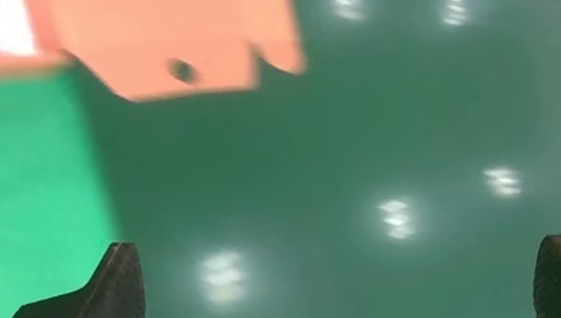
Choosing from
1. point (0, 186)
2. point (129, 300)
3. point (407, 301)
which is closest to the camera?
point (129, 300)

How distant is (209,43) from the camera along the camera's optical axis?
56.3 centimetres

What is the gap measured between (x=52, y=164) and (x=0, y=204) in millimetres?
54

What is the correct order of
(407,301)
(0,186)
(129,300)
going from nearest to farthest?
(129,300), (0,186), (407,301)

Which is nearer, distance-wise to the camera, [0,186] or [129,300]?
[129,300]

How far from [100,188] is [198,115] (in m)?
0.11

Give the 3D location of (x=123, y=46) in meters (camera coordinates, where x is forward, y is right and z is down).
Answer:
(0.511, -0.124, -0.088)

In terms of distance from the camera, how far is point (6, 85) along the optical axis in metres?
0.50

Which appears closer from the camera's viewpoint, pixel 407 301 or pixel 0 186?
pixel 0 186

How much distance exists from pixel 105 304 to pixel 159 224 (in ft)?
1.41

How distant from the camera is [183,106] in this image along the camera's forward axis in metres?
0.57

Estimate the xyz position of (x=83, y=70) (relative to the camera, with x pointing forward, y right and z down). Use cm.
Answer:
(53.8, -16.5, -7.2)

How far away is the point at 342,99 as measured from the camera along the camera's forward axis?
69.2cm

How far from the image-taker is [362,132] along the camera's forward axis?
2.316 feet

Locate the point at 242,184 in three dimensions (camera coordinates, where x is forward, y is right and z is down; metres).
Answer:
(0.595, -0.036, 0.025)

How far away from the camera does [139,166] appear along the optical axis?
54.6 cm

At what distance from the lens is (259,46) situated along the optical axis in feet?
1.97

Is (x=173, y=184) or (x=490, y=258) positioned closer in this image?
(x=173, y=184)

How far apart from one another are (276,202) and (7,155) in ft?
0.81

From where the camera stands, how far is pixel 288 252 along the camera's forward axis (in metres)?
0.61

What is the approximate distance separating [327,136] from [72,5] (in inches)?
11.28

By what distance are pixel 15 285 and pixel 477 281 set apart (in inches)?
22.43

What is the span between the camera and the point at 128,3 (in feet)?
1.70
